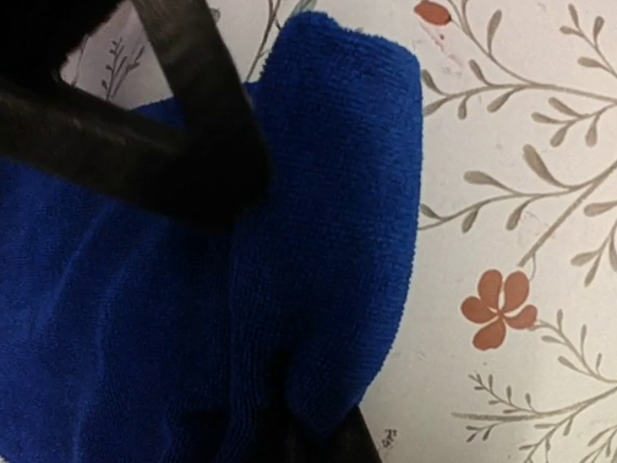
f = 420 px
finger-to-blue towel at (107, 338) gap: 7.0 cm
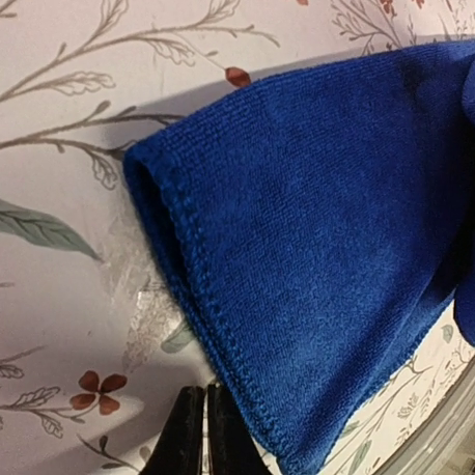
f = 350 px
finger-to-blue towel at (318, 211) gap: 6.5 cm
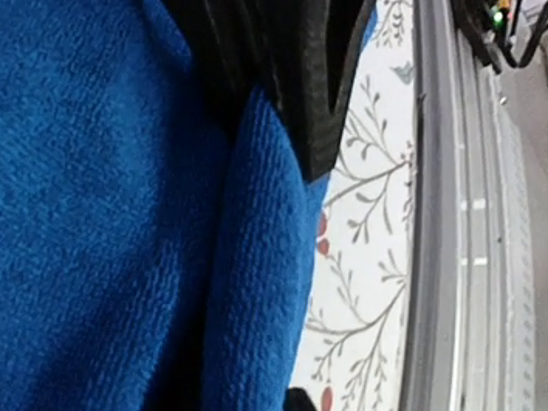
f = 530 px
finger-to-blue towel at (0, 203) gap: 5.8 cm
